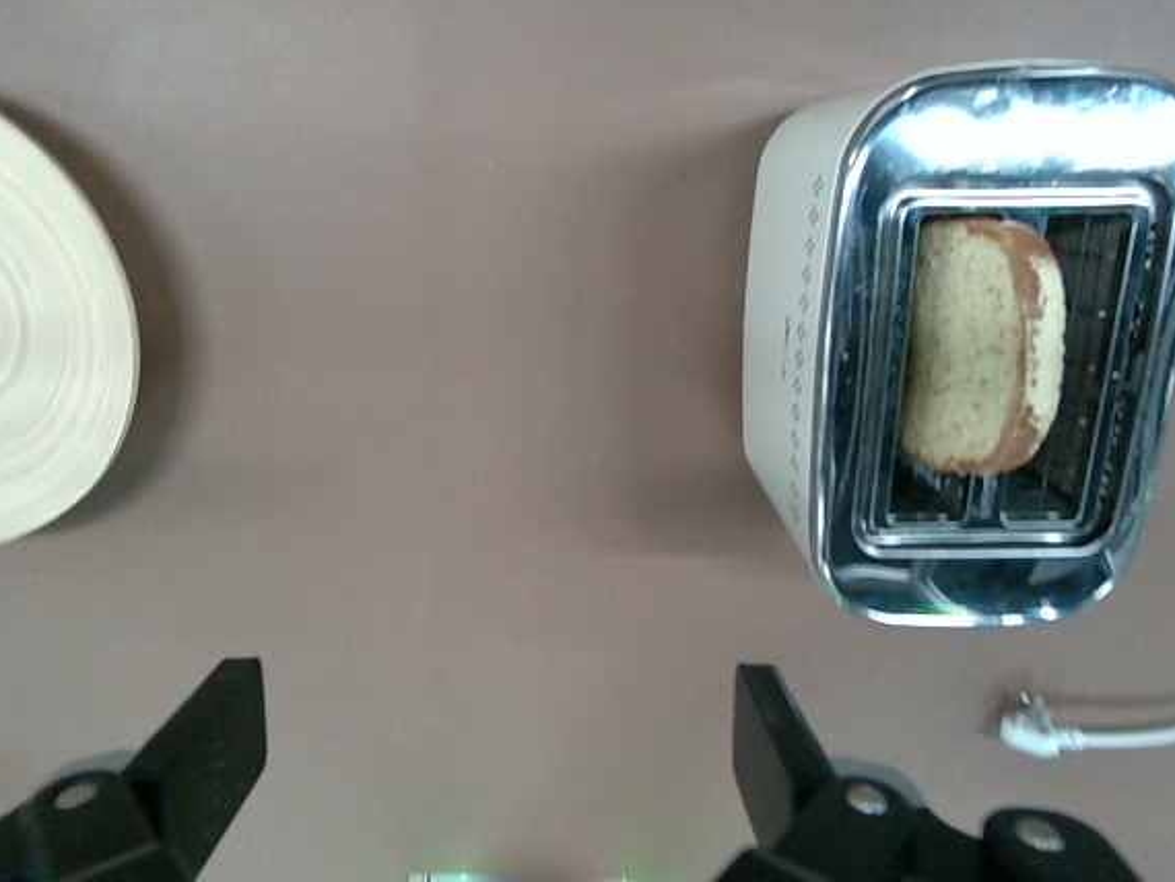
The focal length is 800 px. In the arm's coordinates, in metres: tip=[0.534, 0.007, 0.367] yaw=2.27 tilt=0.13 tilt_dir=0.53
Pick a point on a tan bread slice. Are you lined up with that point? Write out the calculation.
Tan bread slice: at (982, 382)
Going straight down, the gripper lands at: (549, 343)
Gap right in the picture ≈ 0.177 m
Gap up in the picture ≈ 0.022 m, after correcting for the viewing angle (in raw pixels, the point is below the landing spot)
Picture right, in the arm's axes = (cos(yaw), sin(yaw)) = (cos(2.27), sin(2.27)) = (-0.644, 0.765)
Picture up, in the arm's axes = (-sin(yaw), cos(yaw)) = (-0.765, -0.644)
Move = gap right × picture right + gap up × picture up = 0.177 × (-0.644, 0.765) + 0.022 × (-0.765, -0.644) = (-0.131, 0.121) m
Goal = tip + move = (0.534, 0.007) + (-0.131, 0.121) = (0.403, 0.128) m
Length of the move = √((-0.131)² + 0.121²) = 0.178 m
Lined up (within 0.02 m)? 0.178 ≥ 0.02, so no
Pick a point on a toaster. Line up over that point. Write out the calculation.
Toaster: at (1079, 151)
Going straight down, the gripper lands at: (549, 343)
Gap right in the picture ≈ 0.216 m
Gap up in the picture ≈ 0.111 m
Picture right, in the arm's axes = (cos(yaw), sin(yaw)) = (cos(2.27), sin(2.27)) = (-0.644, 0.765)
Picture up, in the arm's axes = (-sin(yaw), cos(yaw)) = (-0.765, -0.644)
Move = gap right × picture right + gap up × picture up = 0.216 × (-0.644, 0.765) + 0.111 × (-0.765, -0.644) = (-0.224, 0.094) m
Goal = tip + move = (0.534, 0.007) + (-0.224, 0.094) = (0.310, 0.101) m
Length of the move = √((-0.224)² + 0.094²) = 0.243 m
Lined up before the move (within 0.02 m)? 0.243 ≥ 0.02, so no
